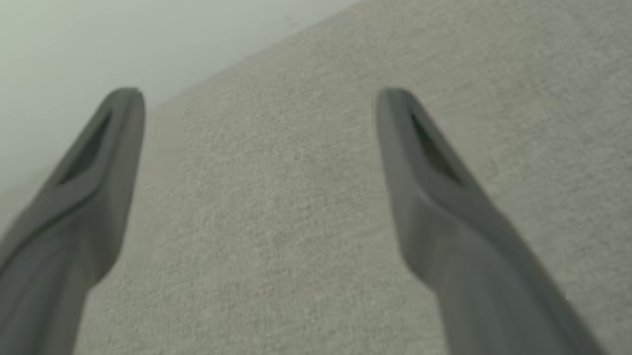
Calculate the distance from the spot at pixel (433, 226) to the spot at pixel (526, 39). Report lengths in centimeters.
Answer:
26.2 cm.
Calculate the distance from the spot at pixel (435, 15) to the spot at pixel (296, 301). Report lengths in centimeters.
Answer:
21.1 cm.
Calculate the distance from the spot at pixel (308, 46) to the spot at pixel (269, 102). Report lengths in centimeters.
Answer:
6.9 cm.
